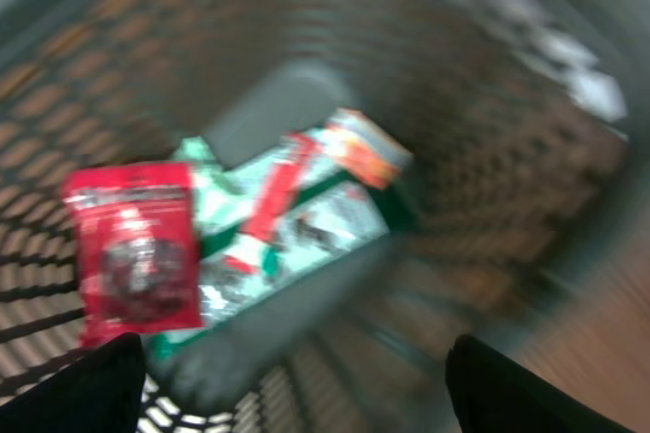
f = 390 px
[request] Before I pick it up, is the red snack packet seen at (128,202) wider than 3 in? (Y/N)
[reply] Y
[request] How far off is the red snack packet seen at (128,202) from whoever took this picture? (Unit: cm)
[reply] Somewhere near 34.7 cm.
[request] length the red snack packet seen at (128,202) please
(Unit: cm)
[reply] 15.1 cm or so.
